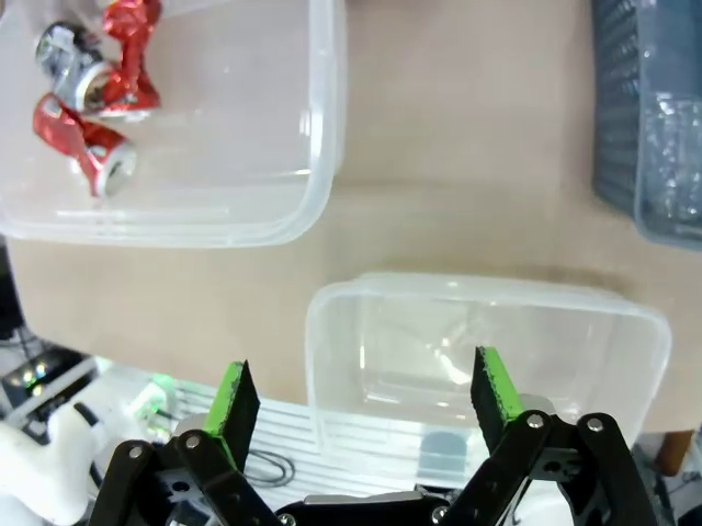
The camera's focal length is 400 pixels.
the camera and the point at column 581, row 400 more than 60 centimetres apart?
no

